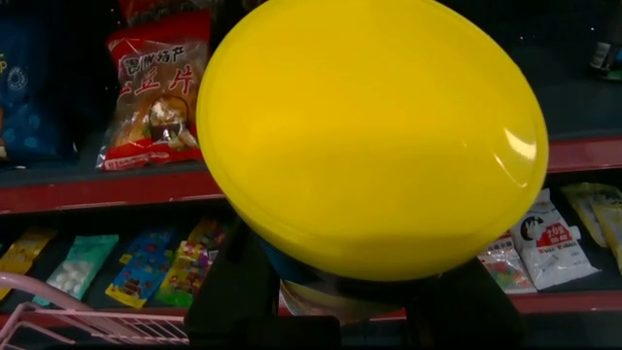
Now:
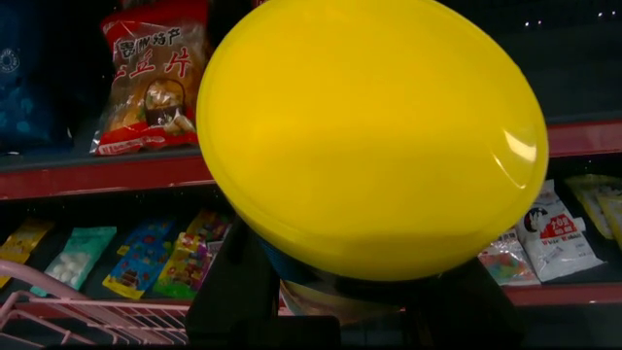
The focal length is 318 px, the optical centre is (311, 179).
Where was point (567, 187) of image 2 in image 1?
[562, 195]
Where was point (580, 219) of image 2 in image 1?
[575, 227]
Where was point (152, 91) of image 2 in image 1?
[156, 108]
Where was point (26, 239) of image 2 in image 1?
[29, 247]
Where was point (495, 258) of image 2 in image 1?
[491, 266]
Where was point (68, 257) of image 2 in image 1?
[71, 265]
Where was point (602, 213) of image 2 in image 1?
[596, 221]
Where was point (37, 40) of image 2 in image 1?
[44, 57]
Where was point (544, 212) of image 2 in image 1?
[540, 221]
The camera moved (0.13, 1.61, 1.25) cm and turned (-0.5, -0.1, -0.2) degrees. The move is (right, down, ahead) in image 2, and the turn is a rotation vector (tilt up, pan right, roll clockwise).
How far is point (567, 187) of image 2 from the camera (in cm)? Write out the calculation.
In image 1: (562, 195)
Lens distortion: small
Corrected for the turn = (562, 195) rotated by (0.5, 0.1, 0.2) degrees = (563, 193)
Shift in y = 193 - 187 = 6 px, too small to triangulate
Depth by eye: about 76.1 cm
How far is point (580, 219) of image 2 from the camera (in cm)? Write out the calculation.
In image 1: (575, 227)
Lens distortion: small
Corrected for the turn = (575, 227) rotated by (0.5, 0.1, 0.2) degrees = (575, 225)
Shift in y = 225 - 219 = 6 px, too small to triangulate
Depth by eye: about 69.6 cm
